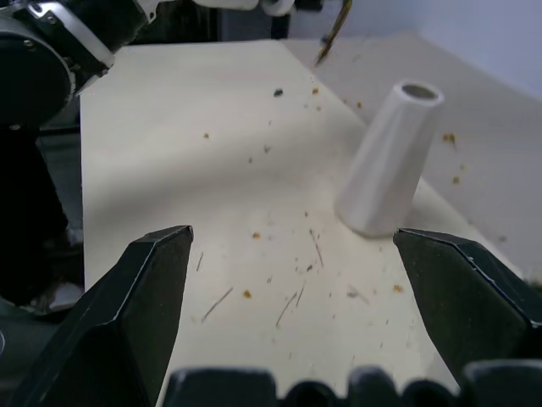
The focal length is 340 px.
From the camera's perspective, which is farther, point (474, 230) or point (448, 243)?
point (474, 230)

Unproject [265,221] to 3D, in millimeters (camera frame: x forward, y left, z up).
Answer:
(357, 1, -20)

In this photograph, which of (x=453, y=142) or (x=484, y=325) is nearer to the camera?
(x=484, y=325)

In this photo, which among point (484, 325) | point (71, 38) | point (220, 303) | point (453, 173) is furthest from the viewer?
point (453, 173)

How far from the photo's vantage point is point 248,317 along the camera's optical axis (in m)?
0.277

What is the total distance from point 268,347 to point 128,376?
0.714 ft

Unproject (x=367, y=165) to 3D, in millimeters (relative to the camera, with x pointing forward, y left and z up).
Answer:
(301, -92, 34)

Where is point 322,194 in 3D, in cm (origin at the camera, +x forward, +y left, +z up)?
(39.9, -6.6, 1.0)

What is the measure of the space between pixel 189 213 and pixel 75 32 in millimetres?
185

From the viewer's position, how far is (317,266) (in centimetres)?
32.4

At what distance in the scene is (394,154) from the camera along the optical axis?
0.287 m

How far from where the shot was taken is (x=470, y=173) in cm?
46.4

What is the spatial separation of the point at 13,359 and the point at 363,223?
0.380 meters

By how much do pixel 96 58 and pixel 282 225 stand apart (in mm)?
224

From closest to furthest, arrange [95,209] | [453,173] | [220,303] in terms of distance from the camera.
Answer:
1. [220,303]
2. [95,209]
3. [453,173]

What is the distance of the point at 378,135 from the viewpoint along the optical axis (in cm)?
28.7

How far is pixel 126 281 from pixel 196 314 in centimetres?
22.4

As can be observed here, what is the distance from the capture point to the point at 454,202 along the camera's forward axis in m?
0.416

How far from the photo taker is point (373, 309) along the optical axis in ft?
0.978

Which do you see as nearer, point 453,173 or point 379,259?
point 379,259

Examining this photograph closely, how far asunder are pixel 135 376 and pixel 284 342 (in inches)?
8.74

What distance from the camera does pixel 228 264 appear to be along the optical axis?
1.024 feet

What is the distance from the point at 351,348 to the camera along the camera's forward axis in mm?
269
